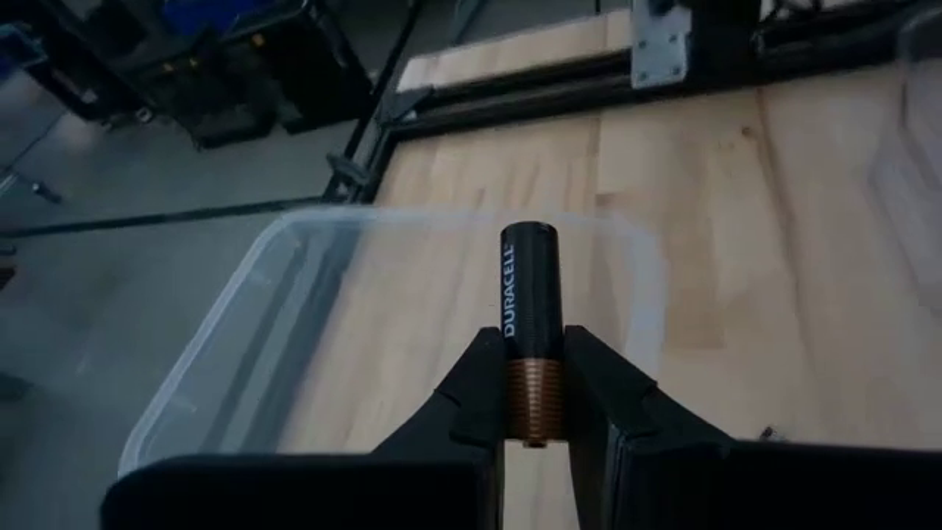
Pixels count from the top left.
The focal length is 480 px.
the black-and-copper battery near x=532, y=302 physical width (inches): 0.5
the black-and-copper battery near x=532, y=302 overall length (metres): 0.050
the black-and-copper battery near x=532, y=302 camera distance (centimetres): 10.2
